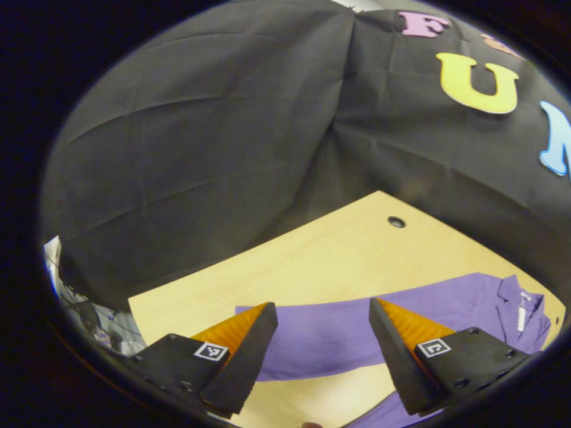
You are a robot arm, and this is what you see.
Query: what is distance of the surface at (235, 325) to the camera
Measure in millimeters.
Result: Approximately 102 millimeters.
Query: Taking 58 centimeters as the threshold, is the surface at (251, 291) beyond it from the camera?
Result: Nope.
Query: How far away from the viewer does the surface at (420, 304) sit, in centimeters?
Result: 23.2 centimeters, roughly.
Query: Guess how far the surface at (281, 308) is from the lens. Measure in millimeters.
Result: 255 millimeters, roughly.
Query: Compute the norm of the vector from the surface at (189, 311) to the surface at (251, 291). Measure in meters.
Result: 0.113 meters
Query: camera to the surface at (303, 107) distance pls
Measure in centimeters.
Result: I'd estimate 78.0 centimeters.
